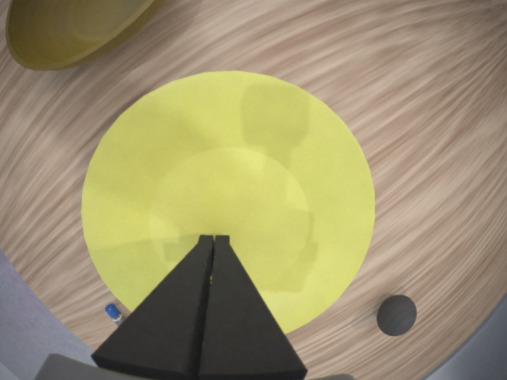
The along-axis distance from the fingertips to the plate seen at (233, 185) works out to 5 millimetres.
In its own frame, the gripper should go toward the bowl seen at (79, 15) by 89 millimetres to the left and 155 millimetres up.
In the gripper's forward direction, the gap from the tips to the bowl seen at (79, 15) measures 7 millimetres.
In the photo, the plate seen at (233, 185) is found to the right of the gripper.
The side of the gripper that the ball is on is the right.
To line the gripper up with the spot at pixel (405, 365), it needs to move 296 millimetres to the right.
